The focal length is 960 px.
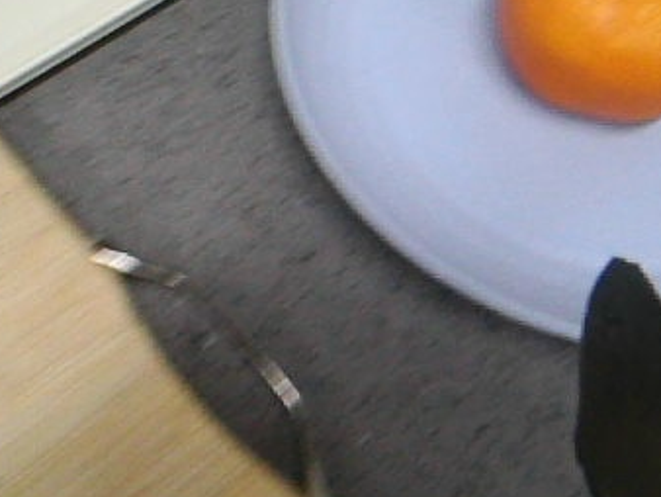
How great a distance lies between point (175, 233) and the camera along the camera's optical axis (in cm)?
30.9

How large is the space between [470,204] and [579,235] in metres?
0.036

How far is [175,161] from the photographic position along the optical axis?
0.319 meters

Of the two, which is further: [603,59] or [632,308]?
[603,59]

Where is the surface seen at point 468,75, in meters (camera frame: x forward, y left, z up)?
(0.340, -0.049, 0.062)

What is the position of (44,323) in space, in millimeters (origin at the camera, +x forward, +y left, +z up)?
(278, 83, -22)

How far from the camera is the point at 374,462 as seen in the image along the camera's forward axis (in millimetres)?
286

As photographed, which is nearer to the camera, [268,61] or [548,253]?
[548,253]

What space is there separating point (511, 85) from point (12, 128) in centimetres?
17.4

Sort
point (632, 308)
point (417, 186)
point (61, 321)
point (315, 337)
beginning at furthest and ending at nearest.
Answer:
1. point (417, 186)
2. point (315, 337)
3. point (61, 321)
4. point (632, 308)

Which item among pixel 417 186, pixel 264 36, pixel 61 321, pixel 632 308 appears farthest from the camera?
pixel 264 36

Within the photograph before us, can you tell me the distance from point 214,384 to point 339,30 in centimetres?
13.0

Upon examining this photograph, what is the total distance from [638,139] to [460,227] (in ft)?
0.238

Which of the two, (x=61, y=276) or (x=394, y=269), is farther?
(x=394, y=269)

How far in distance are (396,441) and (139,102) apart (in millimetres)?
141

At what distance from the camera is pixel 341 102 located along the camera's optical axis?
0.319 m

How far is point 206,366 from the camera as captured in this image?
291mm

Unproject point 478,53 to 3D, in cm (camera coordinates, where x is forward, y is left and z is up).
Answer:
(34.4, -5.3, 7.0)

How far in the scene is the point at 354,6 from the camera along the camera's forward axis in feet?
1.113

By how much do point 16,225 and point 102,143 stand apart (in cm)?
4.6

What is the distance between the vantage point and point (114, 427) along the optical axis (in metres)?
0.268

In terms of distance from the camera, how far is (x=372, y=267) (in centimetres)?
31.0

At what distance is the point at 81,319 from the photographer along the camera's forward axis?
279 mm
